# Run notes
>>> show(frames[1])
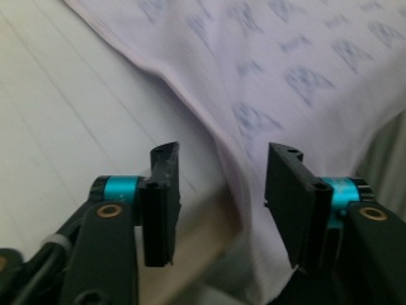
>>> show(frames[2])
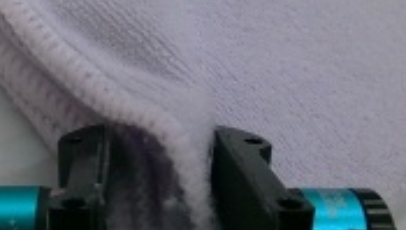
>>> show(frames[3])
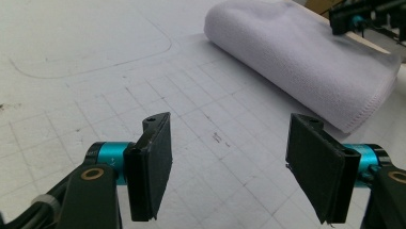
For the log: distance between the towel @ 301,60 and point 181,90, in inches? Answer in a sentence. Point 181,90 lies at a distance from the towel @ 301,60 of about 4.4 inches.
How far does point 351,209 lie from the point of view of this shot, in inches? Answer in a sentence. Point 351,209 is at a depth of 6.0 inches.
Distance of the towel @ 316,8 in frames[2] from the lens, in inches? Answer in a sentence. The camera sees the towel @ 316,8 in frames[2] at a depth of 6.6 inches.
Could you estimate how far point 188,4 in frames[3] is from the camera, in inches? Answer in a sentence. Point 188,4 in frames[3] appears at a camera distance of 13.8 inches.
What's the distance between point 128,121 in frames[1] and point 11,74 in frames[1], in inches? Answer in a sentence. The distance from point 128,121 in frames[1] to point 11,74 in frames[1] is 2.5 inches.
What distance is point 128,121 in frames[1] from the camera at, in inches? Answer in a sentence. The distance between the lens and point 128,121 in frames[1] is 5.0 inches.
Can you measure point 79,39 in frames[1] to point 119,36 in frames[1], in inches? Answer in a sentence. distance from point 79,39 in frames[1] to point 119,36 in frames[1] is roughly 0.9 inches
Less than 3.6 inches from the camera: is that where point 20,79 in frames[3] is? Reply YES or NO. NO
